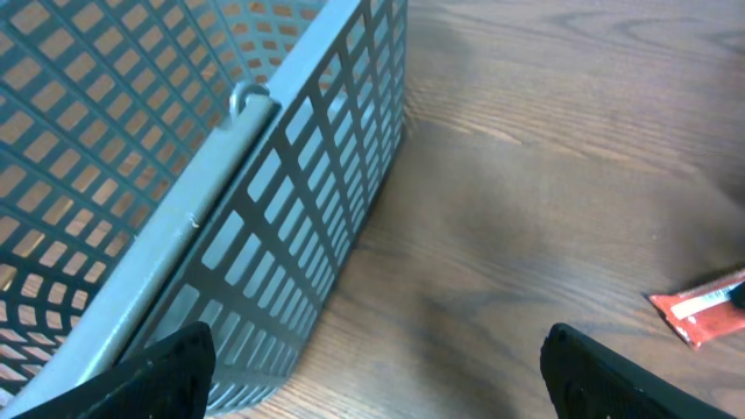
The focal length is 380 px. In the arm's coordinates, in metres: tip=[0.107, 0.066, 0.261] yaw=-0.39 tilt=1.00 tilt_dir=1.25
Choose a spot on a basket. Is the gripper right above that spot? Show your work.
Basket: pixel (192, 178)
Where the gripper would land: (409, 410)
Error right in the picture: about -0.061 m
Error up in the picture: about 0.053 m
Picture right, in the arm's axes = (cos(yaw), sin(yaw)) = (cos(-0.39), sin(-0.39)) = (0.925, -0.380)
Picture up, in the arm's axes = (-sin(yaw), cos(yaw)) = (0.380, 0.925)
Move = error right * picture right + error up * picture up = -0.061 * (0.925, -0.380) + 0.053 * (0.380, 0.925) = (-0.036, 0.072) m
New position = tip + move = (0.107, 0.066) + (-0.036, 0.072) = (0.071, 0.138) m
Length of the move = sqrt((-0.036)^2 + 0.072^2) = 0.080 m
Lined up (within 0.02 m)? 0.080 >= 0.02, so no
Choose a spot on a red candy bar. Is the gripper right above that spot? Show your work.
Red candy bar: pixel (702, 314)
Where the gripper would land: (409, 410)
Error right in the picture: about 0.265 m
Error up in the picture: about 0.074 m
Picture right, in the arm's axes = (cos(yaw), sin(yaw)) = (cos(-0.39), sin(-0.39)) = (0.925, -0.380)
Picture up, in the arm's axes = (-sin(yaw), cos(yaw)) = (0.380, 0.925)
Move = error right * picture right + error up * picture up = 0.265 * (0.925, -0.380) + 0.074 * (0.380, 0.925) = (0.273, -0.032) m
New position = tip + move = (0.107, 0.066) + (0.273, -0.032) = (0.380, 0.034) m
Length of the move = sqrt(0.273^2 + (-0.032)^2) = 0.275 m
Lined up (within 0.02 m)? 0.275 >= 0.02, so no
